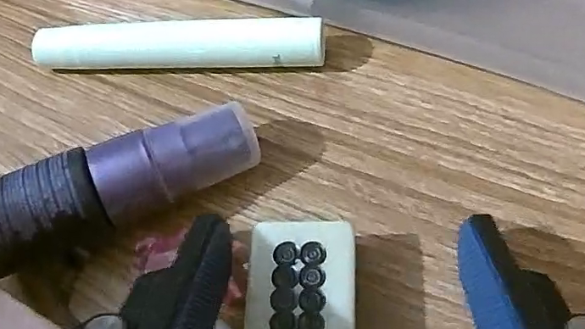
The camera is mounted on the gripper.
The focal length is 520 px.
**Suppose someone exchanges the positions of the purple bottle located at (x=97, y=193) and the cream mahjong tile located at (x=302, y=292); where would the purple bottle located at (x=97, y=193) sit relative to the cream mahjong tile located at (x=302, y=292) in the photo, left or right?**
right

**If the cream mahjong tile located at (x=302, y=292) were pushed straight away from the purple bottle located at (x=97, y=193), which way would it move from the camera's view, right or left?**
right

